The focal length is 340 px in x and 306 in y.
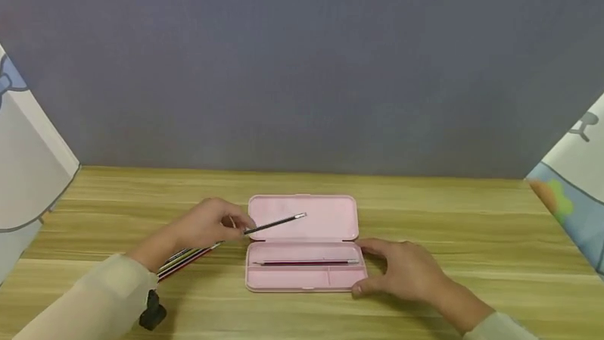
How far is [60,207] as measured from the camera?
644 millimetres

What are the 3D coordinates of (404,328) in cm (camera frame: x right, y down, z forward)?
(15.0, 25.8, 55.6)

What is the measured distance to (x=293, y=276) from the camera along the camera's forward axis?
59.5cm

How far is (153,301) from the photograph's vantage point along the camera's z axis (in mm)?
442

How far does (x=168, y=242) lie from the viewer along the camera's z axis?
459 mm

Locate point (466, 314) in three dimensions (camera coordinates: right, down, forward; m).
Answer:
(0.203, 0.197, 0.468)

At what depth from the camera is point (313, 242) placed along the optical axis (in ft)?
2.07

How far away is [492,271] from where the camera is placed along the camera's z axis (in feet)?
2.07

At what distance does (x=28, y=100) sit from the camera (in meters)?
0.55

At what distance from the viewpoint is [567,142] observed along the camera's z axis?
70.1 centimetres

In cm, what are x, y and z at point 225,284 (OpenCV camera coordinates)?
(-12.5, 20.4, 57.7)

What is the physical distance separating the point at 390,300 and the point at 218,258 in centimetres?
29.1

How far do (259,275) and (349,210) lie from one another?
0.20 m

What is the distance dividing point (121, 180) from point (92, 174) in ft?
0.24

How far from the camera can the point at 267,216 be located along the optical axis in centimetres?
61.8
